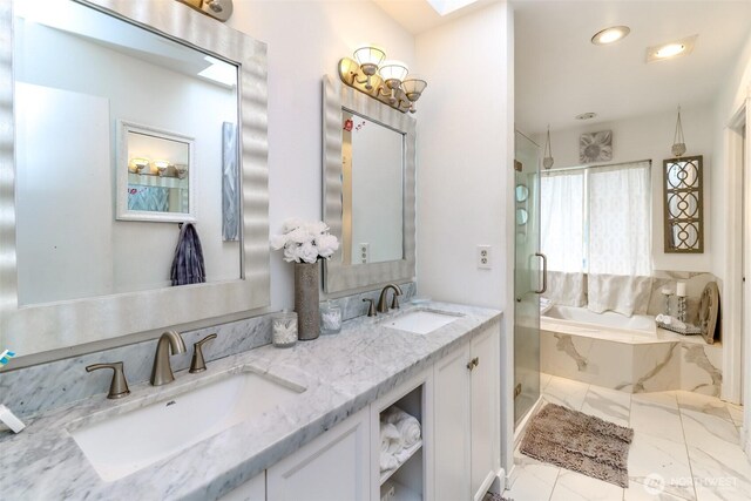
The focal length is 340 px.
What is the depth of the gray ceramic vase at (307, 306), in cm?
131.3
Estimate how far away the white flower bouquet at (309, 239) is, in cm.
128.9
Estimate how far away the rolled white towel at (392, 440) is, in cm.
108.3
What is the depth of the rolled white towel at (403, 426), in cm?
115.7
